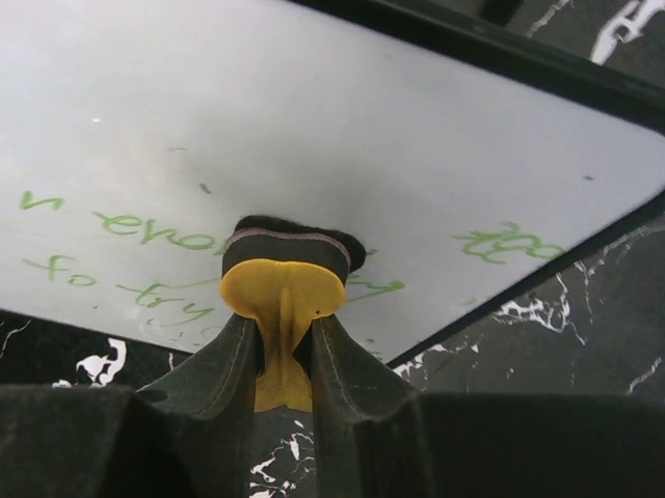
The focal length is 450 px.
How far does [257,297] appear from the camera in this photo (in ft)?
0.401

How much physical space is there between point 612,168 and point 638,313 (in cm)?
17.7

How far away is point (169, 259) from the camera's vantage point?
0.152 metres

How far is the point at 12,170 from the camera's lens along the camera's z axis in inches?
4.68

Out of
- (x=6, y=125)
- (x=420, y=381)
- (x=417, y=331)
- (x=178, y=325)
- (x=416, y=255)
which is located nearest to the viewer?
(x=6, y=125)

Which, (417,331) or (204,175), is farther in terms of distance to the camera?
(417,331)

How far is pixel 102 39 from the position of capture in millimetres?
84

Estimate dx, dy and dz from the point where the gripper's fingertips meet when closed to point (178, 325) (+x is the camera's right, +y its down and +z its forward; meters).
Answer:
(-0.050, 0.016, 0.055)

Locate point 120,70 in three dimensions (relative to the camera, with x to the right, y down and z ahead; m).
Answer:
(-0.044, -0.037, 0.090)

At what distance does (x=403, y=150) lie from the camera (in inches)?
4.02

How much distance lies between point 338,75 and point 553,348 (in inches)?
8.35

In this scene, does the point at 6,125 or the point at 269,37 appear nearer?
the point at 269,37

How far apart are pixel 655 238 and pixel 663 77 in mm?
76

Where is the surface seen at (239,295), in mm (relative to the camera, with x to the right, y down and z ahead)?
(-26, 13, 121)

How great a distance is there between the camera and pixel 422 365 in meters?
0.253

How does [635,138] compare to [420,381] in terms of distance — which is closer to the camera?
[635,138]

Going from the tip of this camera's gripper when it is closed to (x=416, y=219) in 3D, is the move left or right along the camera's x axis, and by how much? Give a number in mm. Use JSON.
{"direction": "right", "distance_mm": 43}

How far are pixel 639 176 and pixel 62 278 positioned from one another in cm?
19.1

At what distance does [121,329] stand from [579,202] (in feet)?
0.652

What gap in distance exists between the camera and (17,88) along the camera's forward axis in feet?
0.312

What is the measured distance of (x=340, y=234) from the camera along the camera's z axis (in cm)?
12.9

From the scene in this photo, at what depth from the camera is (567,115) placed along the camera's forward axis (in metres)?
0.090

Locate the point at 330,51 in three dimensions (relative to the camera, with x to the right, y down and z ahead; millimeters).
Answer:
(0, -37, 84)

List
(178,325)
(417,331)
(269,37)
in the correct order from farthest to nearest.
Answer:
1. (178,325)
2. (417,331)
3. (269,37)

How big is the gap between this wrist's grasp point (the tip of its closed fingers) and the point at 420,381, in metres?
0.138

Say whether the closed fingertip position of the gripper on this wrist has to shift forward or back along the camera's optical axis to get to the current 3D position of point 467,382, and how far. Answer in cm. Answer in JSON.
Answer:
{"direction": "forward", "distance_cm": 10.4}

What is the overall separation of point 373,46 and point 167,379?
2.82 inches
